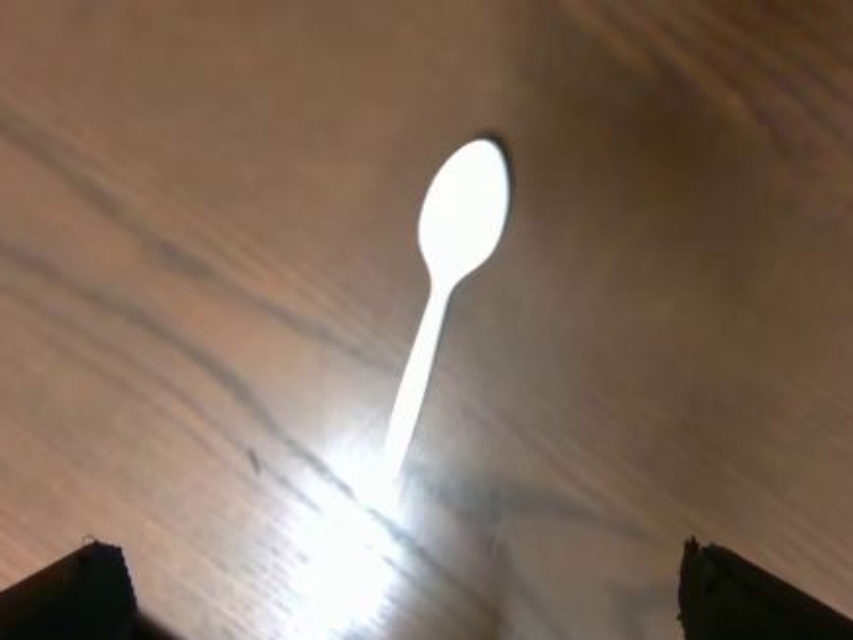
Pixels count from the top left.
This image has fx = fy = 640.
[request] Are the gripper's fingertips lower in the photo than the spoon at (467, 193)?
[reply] Yes.
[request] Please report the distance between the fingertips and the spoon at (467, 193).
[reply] 23.6 centimetres.
